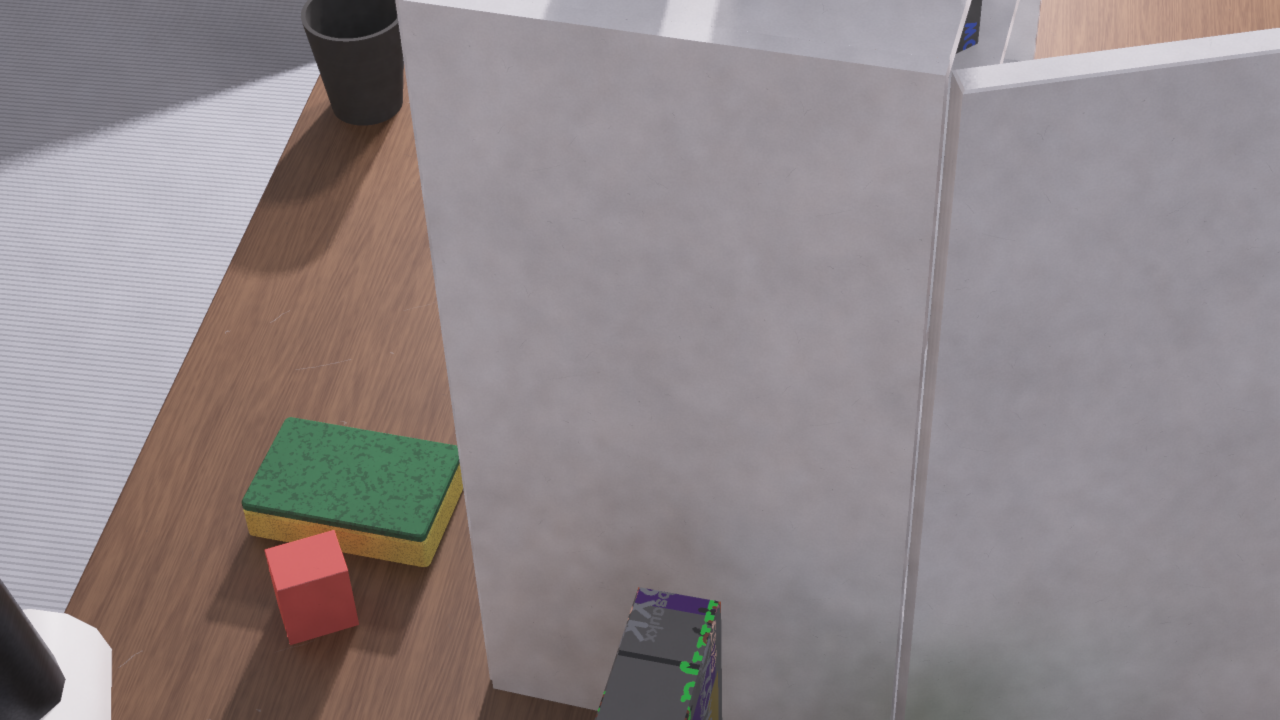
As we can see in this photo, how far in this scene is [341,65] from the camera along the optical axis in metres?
1.36

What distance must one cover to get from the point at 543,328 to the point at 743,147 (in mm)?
141

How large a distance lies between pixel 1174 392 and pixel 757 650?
0.24m

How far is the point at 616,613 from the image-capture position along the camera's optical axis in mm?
981

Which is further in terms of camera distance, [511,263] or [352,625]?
[352,625]

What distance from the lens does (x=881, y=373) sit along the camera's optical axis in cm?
82.3

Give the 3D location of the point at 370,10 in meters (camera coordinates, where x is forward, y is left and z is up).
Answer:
(1.396, 0.184, 0.238)

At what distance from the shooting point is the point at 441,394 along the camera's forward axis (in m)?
1.21

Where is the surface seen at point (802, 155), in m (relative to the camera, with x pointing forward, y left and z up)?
(0.758, -0.060, 0.076)

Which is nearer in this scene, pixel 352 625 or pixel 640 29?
pixel 640 29

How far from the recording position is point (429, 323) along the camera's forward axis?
1.25 metres

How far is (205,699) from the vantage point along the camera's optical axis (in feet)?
3.46

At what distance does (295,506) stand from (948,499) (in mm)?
406

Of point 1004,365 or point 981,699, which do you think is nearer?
point 1004,365

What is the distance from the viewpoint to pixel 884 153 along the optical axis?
2.449ft

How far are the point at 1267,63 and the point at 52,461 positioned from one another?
176.0 cm

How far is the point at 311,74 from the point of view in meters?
2.74

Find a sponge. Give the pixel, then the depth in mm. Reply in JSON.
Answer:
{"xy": [355, 490], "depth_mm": 1119}
